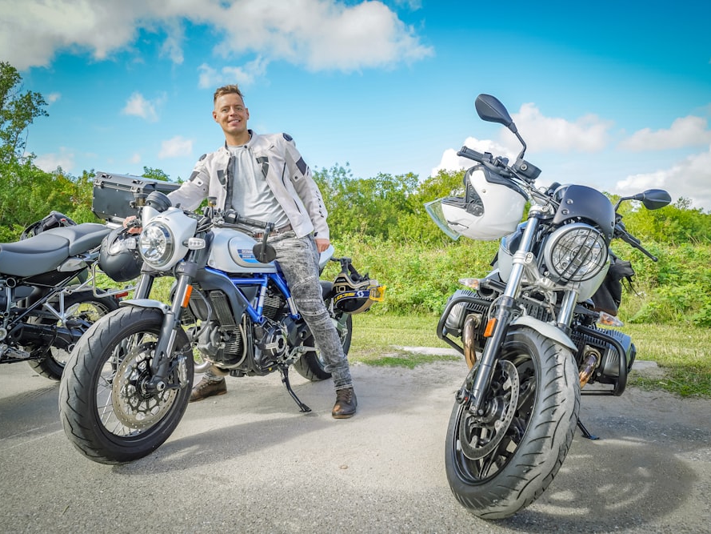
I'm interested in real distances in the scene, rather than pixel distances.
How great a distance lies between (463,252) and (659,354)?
602 cm

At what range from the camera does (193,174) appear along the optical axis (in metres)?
3.86

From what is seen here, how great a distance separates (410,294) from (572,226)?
727 centimetres

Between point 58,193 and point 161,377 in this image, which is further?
point 58,193

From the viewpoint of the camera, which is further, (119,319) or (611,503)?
(119,319)

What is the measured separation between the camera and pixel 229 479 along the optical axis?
2604mm

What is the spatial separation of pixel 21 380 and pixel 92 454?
2630 mm

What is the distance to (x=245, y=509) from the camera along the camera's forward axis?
2.31 m

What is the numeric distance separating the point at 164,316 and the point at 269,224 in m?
0.89

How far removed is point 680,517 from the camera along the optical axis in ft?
7.11

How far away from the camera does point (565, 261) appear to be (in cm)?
252

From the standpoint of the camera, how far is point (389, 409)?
3.77 m

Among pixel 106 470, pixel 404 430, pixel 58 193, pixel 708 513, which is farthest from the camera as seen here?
pixel 58 193

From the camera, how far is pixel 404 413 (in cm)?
366

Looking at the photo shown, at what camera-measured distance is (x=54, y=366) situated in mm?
4425

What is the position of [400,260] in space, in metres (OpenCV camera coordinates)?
(0.98, -0.14, 11.38)

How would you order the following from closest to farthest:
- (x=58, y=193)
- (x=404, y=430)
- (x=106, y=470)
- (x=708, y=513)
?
(x=708, y=513) < (x=106, y=470) < (x=404, y=430) < (x=58, y=193)

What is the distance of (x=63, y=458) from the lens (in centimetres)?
290

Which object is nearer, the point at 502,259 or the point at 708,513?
the point at 708,513

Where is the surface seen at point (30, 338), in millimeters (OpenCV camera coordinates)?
(-2376, 521, 3863)

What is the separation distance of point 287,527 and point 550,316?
5.59 feet

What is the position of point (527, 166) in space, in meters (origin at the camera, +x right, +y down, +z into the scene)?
(0.90, -0.52, 2.69)

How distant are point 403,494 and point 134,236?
216cm
